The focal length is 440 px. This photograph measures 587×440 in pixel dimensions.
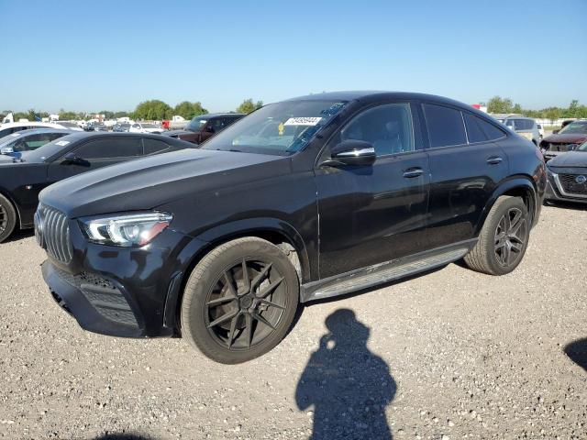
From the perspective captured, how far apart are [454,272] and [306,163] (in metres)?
2.38

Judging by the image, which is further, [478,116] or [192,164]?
[478,116]

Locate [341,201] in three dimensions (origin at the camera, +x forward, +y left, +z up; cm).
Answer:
(310, -34, 13)

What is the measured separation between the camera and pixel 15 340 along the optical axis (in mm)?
3205

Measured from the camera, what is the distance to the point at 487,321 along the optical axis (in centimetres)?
351

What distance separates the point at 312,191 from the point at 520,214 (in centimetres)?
263

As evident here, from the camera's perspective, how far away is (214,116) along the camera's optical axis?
52.2ft

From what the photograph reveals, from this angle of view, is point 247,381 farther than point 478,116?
No

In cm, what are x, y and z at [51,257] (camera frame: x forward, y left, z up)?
(288, 158, -24)

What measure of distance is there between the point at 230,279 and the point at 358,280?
104cm

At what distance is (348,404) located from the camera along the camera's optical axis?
2510mm

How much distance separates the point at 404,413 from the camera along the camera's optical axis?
95.4 inches

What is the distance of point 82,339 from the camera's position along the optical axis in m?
3.22

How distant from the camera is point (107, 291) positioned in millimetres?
2559

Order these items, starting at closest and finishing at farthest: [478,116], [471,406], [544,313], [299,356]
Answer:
[471,406] < [299,356] < [544,313] < [478,116]

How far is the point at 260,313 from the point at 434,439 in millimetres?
1289

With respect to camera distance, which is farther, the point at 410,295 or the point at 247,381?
the point at 410,295

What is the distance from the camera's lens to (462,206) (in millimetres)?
3863

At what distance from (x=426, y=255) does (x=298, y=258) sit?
131cm

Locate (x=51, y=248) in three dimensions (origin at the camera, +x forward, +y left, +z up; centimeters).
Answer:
(285, 156, -19)

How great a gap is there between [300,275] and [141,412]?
4.25ft

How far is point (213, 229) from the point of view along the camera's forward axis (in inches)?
104

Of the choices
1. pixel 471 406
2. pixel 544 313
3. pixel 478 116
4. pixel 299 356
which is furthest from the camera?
pixel 478 116
